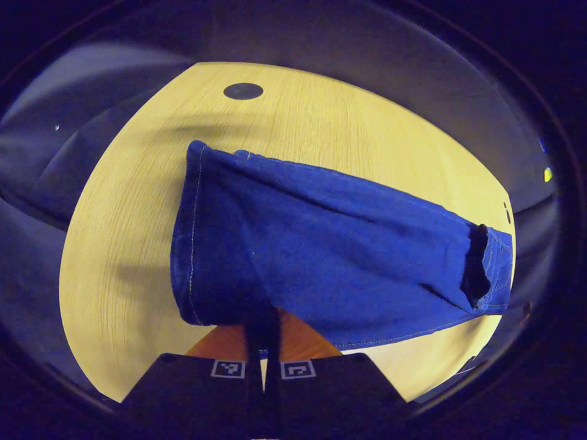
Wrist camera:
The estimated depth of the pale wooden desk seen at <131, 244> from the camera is 4.6in.
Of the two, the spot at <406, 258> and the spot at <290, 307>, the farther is the spot at <406, 258>.
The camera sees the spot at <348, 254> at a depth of 5.8in.
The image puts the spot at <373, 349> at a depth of 5.1in.
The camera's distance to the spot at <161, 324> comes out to 4.2in.
